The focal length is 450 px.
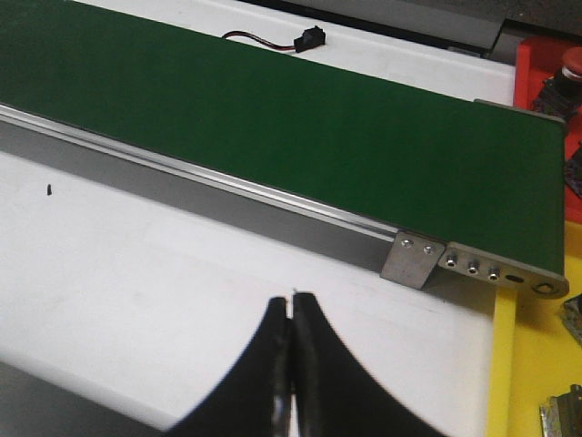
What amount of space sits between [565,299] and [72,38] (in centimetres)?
48.3

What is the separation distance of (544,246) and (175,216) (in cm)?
28.7

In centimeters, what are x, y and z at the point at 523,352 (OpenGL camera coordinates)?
(17.3, -10.6, -33.2)

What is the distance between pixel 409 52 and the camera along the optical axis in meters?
0.539

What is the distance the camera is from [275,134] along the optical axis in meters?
0.358

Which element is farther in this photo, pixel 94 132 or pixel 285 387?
pixel 94 132

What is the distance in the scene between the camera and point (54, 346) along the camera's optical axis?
12.78 inches

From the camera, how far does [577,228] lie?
0.367 metres

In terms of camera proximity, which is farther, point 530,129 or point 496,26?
point 496,26

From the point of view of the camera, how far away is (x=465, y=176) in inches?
13.43

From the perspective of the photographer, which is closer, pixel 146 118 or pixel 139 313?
pixel 139 313

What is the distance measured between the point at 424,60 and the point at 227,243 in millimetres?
330

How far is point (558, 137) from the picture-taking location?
14.45 inches

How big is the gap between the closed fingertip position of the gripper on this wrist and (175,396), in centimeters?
22.9

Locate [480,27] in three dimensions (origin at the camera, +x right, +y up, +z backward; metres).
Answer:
(0.221, 0.206, -0.518)

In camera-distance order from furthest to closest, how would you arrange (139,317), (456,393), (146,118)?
1. (146,118)
2. (139,317)
3. (456,393)

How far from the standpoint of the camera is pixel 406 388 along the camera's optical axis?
31.6 cm

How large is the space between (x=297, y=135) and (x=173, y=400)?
0.701ft

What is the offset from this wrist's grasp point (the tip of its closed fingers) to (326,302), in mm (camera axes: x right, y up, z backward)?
(28, -43, -236)

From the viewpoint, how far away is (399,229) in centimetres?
31.4

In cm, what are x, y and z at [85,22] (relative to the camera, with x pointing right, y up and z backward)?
(-19.4, 17.8, -43.4)

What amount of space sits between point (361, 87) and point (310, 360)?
13.52 inches

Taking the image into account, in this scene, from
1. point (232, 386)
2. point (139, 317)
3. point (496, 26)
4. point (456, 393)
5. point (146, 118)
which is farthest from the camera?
point (496, 26)

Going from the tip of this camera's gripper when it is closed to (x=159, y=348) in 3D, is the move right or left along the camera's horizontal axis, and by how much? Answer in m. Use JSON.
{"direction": "left", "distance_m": 0.096}

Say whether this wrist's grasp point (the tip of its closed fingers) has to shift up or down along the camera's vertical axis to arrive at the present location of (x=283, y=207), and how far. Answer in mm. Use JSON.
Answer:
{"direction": "up", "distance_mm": 32}

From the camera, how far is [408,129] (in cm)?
36.6

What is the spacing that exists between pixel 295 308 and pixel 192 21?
1.767ft
